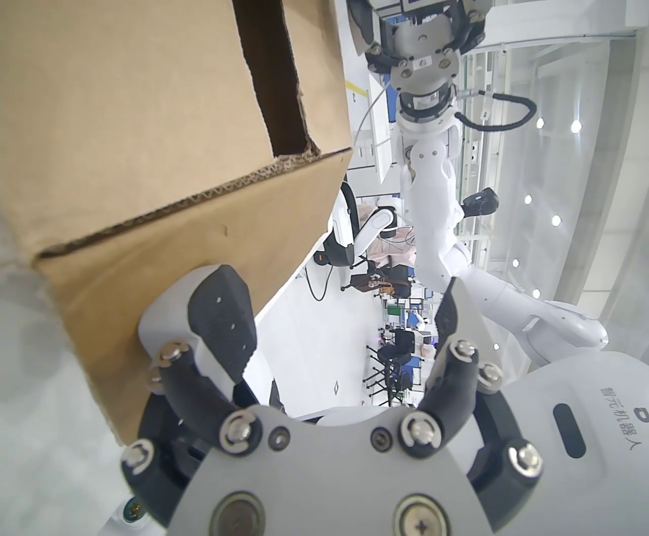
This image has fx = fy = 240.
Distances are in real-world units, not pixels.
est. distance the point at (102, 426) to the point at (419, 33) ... 0.45 meters
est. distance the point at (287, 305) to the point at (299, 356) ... 0.49 meters
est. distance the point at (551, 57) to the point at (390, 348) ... 7.69 meters
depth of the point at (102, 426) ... 0.18 meters
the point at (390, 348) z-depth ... 4.65 meters
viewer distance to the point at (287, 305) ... 1.80 meters
